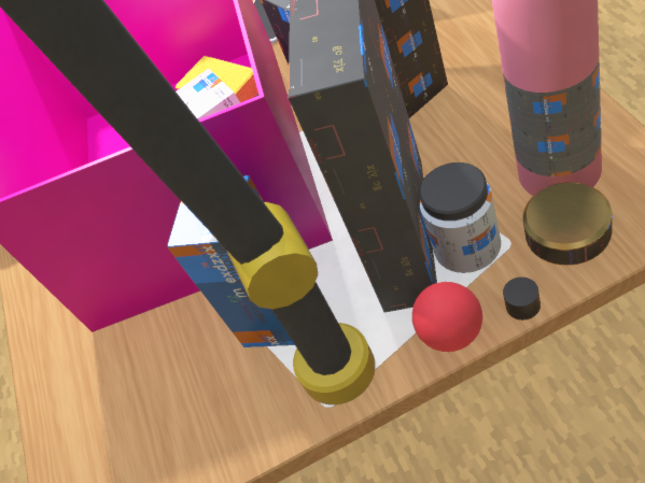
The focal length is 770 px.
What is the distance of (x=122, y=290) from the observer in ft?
2.798

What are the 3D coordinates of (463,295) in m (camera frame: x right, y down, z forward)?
(0.130, 0.050, 0.702)

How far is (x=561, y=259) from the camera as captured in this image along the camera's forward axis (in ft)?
2.451

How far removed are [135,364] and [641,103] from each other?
129.4 centimetres

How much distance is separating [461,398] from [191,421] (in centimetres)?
71.6

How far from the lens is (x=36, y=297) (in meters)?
0.958

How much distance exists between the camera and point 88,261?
80.9cm

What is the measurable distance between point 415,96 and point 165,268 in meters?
0.364

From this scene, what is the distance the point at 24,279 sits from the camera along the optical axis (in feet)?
3.232

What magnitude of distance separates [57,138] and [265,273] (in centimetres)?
54.9

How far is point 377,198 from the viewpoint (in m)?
0.650

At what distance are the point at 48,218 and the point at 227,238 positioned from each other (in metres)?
0.281

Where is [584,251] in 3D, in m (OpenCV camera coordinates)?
(0.252, 0.009, 0.734)

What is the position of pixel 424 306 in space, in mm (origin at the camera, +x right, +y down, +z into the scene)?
(94, 60, 704)

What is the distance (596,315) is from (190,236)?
95.6cm

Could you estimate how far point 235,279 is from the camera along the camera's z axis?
707 millimetres

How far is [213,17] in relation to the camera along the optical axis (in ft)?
3.533

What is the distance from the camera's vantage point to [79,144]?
1.077 m
